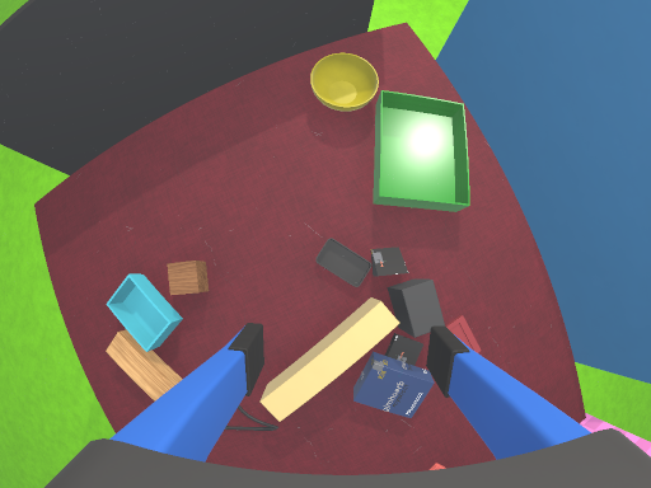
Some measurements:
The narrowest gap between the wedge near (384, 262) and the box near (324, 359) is 3.2 cm.
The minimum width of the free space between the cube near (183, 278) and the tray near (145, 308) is 2.9 cm.
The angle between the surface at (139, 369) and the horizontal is 0°.
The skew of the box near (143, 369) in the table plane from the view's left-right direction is 39°.
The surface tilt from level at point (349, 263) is 0°.
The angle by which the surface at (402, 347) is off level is 0°.
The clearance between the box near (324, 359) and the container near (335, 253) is 2.6 cm.
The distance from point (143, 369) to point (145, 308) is 10.2 cm.
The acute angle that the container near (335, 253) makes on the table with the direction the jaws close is 31°.
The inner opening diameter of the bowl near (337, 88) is 10.6 cm.
